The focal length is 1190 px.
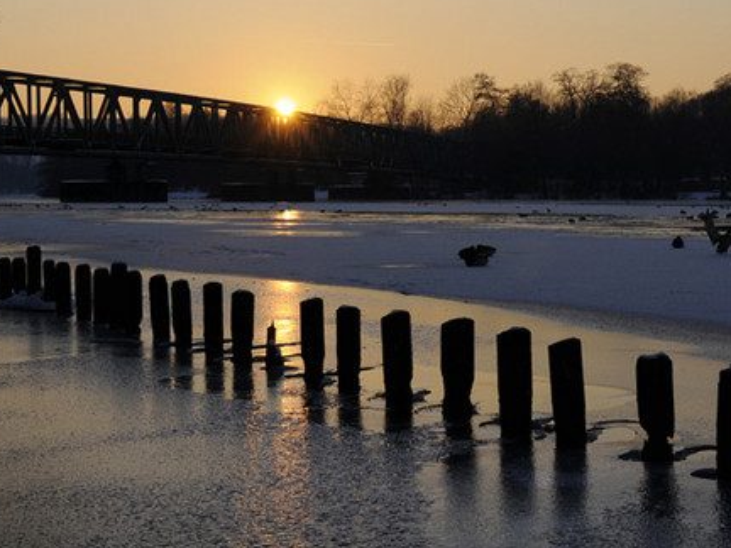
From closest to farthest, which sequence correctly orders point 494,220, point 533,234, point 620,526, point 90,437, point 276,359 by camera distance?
1. point 620,526
2. point 90,437
3. point 276,359
4. point 533,234
5. point 494,220

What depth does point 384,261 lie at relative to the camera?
2939cm

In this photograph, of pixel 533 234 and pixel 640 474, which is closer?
pixel 640 474

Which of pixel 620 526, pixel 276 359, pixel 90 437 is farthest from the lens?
pixel 276 359

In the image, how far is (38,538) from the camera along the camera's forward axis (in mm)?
6373

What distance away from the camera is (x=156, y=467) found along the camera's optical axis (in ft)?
26.6

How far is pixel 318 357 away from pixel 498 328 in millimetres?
5001

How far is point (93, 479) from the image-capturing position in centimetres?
775

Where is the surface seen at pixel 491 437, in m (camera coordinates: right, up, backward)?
(0.97, -1.25, -9.17)

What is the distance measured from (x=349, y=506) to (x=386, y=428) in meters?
2.45

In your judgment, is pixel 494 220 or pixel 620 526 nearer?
pixel 620 526

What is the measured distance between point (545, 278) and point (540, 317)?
19.5ft

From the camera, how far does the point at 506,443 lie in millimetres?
8881

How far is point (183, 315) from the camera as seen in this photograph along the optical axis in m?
14.5

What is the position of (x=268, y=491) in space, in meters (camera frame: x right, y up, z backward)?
(-0.60, -1.35, -7.43)

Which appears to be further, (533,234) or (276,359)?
(533,234)

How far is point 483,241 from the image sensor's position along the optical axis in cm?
3692

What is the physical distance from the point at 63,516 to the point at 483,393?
5.26m

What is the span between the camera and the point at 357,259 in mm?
30185

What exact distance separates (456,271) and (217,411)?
15818 millimetres

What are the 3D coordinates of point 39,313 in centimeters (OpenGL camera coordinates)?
(-518, -63, -1905)

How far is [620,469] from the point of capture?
7.97m

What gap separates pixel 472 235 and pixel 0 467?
109 ft
